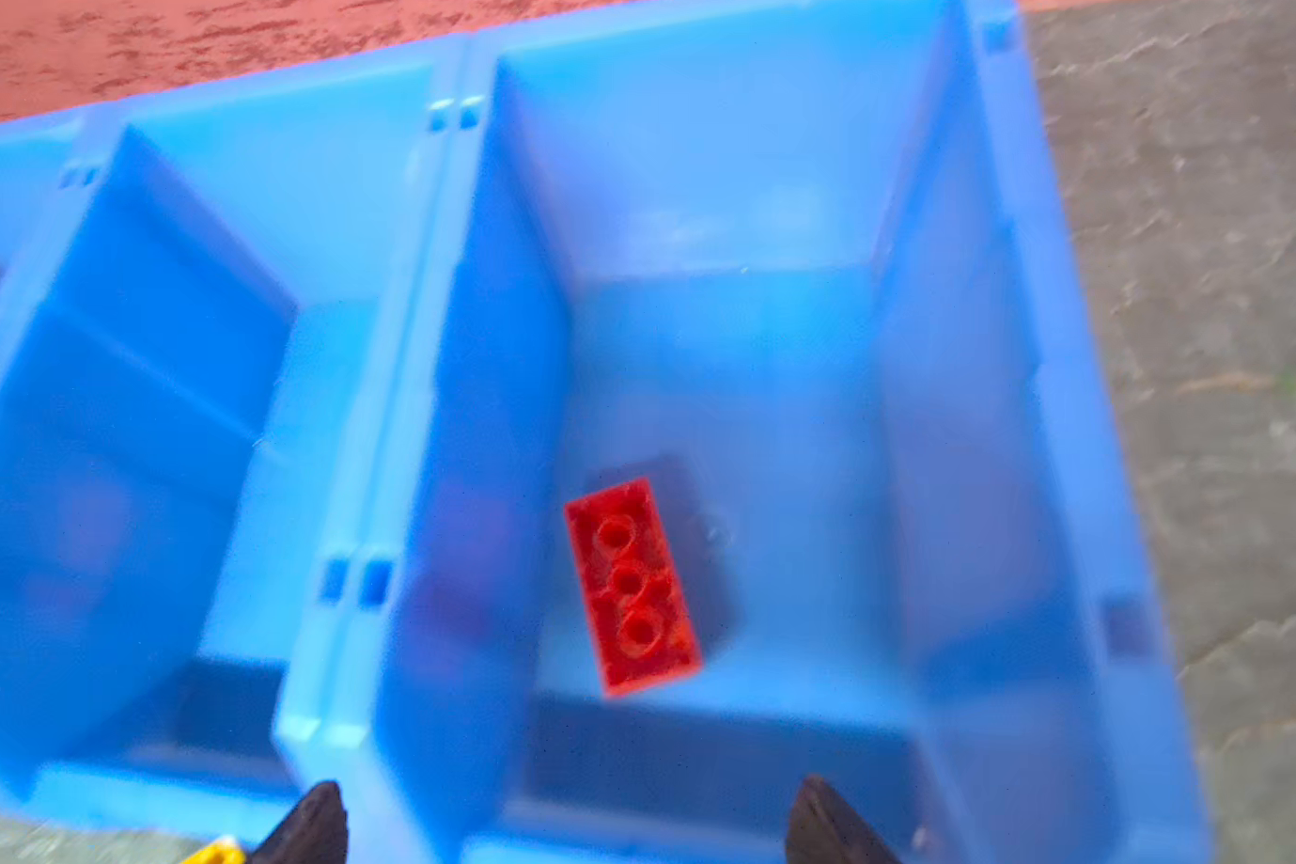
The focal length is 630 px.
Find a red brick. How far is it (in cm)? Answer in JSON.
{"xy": [632, 586], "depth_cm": 21.8}
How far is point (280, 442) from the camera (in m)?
0.303
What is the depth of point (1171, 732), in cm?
10.0
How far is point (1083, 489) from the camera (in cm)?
11.6
